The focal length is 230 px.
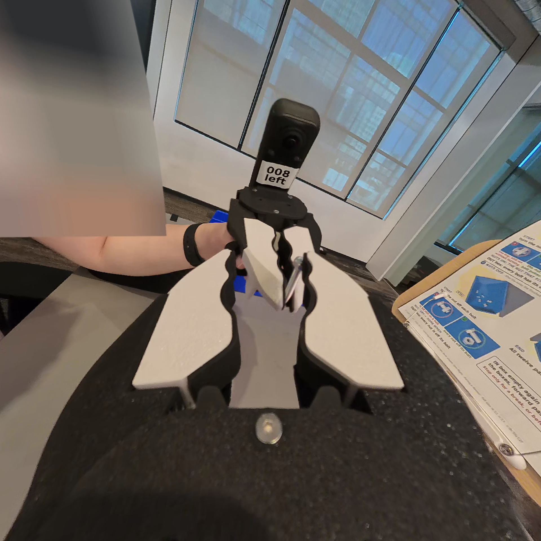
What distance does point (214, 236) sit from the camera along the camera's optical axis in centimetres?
30.5

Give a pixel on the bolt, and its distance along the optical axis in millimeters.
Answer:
(293,281), 152 millimeters

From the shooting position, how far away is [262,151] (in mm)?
215

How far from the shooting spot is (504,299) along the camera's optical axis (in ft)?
1.153

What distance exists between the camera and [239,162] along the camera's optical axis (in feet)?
8.616

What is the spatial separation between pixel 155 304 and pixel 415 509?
88mm

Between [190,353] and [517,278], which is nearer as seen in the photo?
[190,353]

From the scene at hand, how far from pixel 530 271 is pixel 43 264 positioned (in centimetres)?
185.0

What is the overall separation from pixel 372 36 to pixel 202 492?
3.392 metres

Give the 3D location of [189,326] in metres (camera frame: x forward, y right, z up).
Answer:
(0.077, -0.027, -0.019)

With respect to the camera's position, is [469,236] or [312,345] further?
[469,236]

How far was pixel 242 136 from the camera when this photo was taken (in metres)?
2.556

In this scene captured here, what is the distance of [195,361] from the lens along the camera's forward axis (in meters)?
0.066

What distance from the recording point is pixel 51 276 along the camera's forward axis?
1.548ft

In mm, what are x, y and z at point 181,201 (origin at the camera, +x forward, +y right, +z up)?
(2655, -1040, 809)

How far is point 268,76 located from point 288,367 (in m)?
2.866

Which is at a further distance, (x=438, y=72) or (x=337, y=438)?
(x=438, y=72)

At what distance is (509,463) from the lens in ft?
0.864
